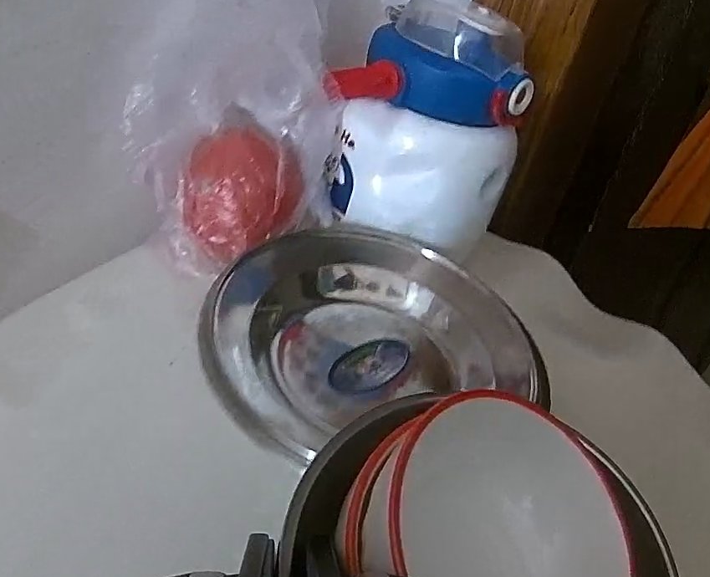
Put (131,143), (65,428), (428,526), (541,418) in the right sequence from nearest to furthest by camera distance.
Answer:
(428,526) → (541,418) → (65,428) → (131,143)

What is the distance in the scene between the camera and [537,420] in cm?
17.3

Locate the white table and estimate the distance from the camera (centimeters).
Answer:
(38, 461), 22.9 centimeters

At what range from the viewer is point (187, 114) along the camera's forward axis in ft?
1.012

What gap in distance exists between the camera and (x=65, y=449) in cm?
23.7

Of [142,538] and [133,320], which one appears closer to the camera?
[142,538]

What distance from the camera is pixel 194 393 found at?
0.908 feet

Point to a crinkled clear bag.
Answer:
[247,76]

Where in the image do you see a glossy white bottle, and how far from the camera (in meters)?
(431, 176), 0.336 meters

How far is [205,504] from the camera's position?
23.6 centimetres

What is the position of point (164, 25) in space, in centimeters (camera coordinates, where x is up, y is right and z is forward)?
(13.4, -9.0, 28.2)

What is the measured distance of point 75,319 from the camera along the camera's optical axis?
29.3cm

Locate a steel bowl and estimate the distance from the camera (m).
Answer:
[318,494], 0.141 m

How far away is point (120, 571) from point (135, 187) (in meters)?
0.199

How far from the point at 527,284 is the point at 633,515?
24.2cm

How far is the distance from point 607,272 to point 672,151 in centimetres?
18.2

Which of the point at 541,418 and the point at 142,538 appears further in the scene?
the point at 142,538

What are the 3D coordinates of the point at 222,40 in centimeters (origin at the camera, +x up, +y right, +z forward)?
(13.1, -6.5, 30.4)

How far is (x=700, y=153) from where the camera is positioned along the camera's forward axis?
689 mm

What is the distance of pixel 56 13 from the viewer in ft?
0.756

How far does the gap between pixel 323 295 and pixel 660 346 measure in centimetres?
23.4
